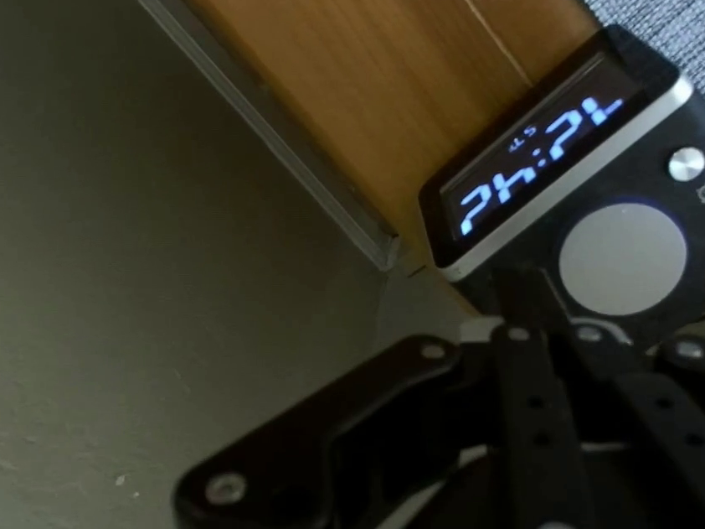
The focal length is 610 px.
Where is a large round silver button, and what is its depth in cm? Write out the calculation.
Position in the image: (623, 259)
Opposite edges: (566, 287), (680, 230)
Size in pixels = √((680 - 566)² + (287 - 230)²) = 127 px
True size ≈ 3.9 cm
Distance from the camera = focal length · true size / size in pixels = 610 · 3.9 / 127 = 18.7 cm
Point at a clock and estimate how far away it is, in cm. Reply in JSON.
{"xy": [474, 178], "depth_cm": 23.5}
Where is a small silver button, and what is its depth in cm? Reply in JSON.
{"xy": [686, 165], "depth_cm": 18.4}
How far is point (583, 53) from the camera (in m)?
0.228
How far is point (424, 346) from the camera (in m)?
0.119
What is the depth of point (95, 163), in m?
0.503
